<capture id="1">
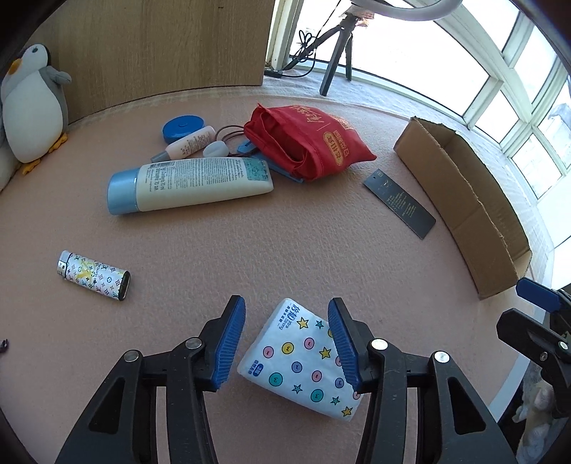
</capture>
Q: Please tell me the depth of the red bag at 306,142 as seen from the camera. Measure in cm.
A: Approx. 17.3 cm
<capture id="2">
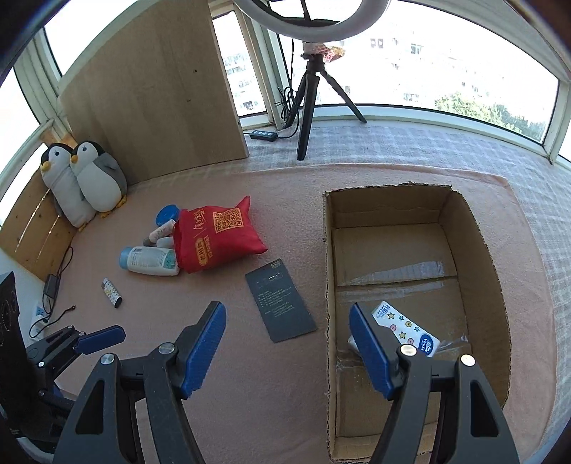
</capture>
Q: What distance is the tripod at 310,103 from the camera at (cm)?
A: Approx. 31.6 cm
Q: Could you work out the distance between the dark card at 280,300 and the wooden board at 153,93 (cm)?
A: Approx. 46.3 cm
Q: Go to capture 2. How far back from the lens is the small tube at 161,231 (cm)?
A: Approx. 33.0 cm
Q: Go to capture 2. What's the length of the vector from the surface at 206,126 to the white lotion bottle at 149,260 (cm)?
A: Approx. 27.4 cm
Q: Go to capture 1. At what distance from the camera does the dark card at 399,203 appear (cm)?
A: Approx. 22.6 cm
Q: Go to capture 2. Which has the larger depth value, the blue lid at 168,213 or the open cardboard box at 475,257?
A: The blue lid
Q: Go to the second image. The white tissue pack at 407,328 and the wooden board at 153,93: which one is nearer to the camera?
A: The white tissue pack
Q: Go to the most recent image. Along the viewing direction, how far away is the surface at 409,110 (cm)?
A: Approx. 39.2 cm
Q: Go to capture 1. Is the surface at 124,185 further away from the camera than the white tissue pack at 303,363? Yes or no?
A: Yes
